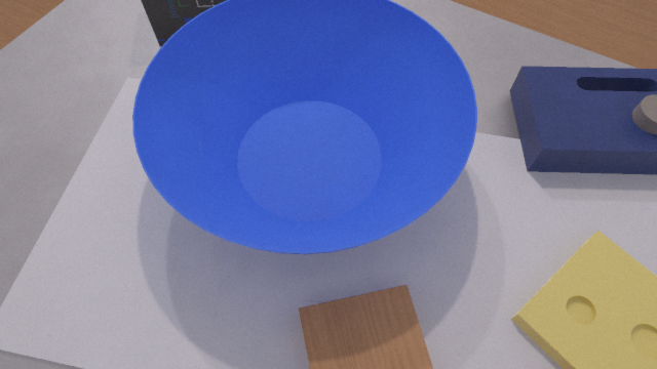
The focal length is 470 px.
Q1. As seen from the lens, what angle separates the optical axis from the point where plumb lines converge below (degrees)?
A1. 30

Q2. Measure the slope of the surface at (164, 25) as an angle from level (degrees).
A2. 90

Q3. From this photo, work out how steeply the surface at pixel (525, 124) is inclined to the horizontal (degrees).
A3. 90

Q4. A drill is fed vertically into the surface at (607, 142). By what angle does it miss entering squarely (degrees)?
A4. 0

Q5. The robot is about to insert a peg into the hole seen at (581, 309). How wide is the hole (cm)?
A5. 2

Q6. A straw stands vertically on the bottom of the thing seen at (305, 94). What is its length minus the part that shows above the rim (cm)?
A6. 8

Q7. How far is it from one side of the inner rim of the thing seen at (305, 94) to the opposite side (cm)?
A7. 25

